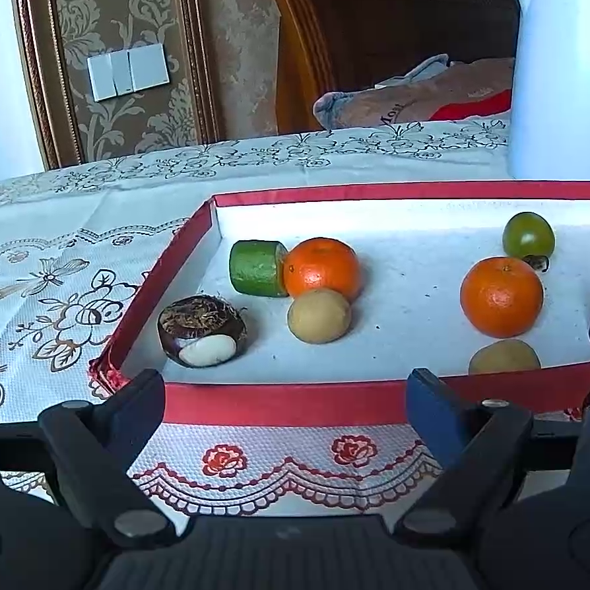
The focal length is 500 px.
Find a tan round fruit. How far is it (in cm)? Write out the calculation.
Pixel: (319, 315)
Opposite edges: (286, 316), (352, 316)
Size in pixels = 352 - 286 = 66 px
True size ≈ 3.2 cm
Depth = focal length × true size / size in pixels = 500 × 3.2 / 66 = 24.2 cm
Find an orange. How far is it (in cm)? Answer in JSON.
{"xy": [323, 267], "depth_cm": 26.3}
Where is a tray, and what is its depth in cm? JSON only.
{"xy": [284, 404], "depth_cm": 19.0}
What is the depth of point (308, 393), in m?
0.184
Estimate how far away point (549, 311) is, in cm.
24.8
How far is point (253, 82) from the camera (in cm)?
122.0
